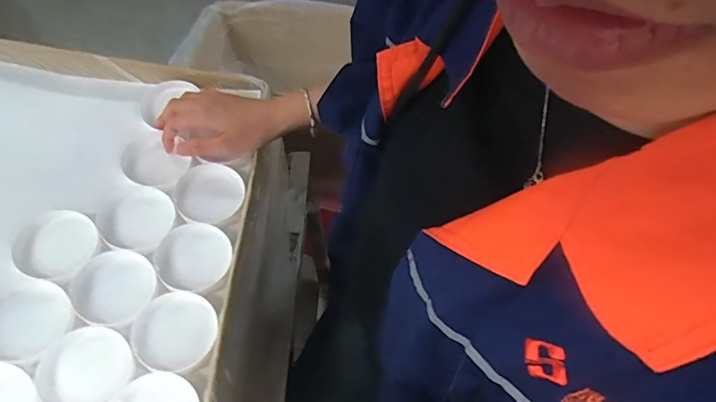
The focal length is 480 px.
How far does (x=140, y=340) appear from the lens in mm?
461

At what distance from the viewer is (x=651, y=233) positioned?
0.171 meters

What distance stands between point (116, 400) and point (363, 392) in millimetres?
257

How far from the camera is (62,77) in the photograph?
0.627m

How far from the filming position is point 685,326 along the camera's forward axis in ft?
0.538

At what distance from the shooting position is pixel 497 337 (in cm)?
25.8

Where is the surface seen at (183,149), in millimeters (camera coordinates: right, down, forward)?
(-196, -58, 542)

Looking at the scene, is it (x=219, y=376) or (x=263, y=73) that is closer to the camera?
(x=219, y=376)

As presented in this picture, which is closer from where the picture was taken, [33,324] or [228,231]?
[33,324]

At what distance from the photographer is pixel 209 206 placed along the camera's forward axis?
573 millimetres

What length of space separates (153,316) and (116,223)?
0.380 ft

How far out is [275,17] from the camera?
112.9 cm

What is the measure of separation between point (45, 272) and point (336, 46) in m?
0.878

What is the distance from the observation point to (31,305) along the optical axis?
46.2cm

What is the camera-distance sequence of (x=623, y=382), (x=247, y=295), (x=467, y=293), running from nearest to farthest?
(x=623, y=382)
(x=467, y=293)
(x=247, y=295)

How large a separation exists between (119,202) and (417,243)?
378 millimetres

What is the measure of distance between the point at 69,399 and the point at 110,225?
17.6cm

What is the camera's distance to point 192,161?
1.836ft

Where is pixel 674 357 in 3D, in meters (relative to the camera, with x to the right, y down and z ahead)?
(0.114, 0.057, 0.174)

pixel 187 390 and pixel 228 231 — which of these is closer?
pixel 187 390

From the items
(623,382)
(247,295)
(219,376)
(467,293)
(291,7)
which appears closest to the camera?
(623,382)

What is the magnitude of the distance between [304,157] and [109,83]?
0.297 m

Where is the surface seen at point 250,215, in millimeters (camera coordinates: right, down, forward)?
(-117, 16, 522)
